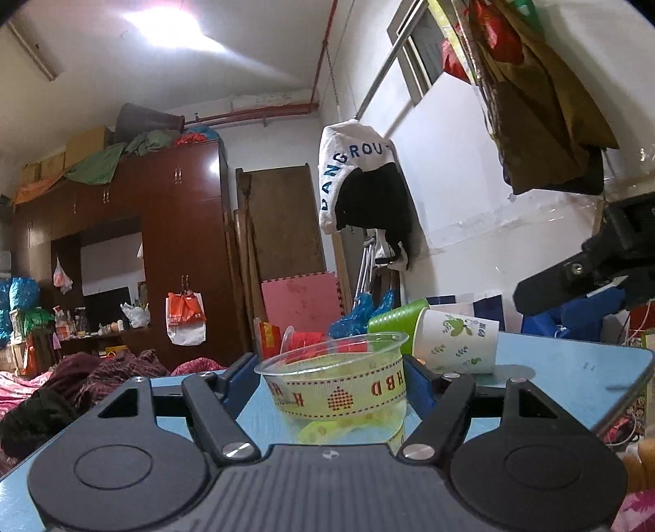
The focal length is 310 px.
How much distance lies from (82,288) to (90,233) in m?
0.742

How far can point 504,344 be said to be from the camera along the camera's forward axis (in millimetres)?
365

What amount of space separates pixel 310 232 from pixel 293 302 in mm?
782

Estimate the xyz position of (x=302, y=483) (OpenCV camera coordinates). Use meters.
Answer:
(-0.005, 0.036, 0.049)

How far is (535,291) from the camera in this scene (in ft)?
0.368

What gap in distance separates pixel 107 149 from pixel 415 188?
3.081 metres

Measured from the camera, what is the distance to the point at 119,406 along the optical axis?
0.239 ft

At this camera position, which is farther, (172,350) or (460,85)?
(172,350)

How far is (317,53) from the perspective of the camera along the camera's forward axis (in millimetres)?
2381

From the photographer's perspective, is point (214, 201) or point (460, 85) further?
point (214, 201)

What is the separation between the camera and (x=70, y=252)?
101.21 inches

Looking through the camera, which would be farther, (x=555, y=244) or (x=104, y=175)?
(x=104, y=175)

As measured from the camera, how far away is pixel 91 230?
2.427 m

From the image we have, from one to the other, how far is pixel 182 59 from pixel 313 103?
1638 millimetres

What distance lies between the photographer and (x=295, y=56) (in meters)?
2.402

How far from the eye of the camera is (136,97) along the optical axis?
2.374 metres

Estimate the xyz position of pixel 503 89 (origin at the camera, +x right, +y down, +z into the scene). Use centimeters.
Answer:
(37.4, -43.1, 46.4)
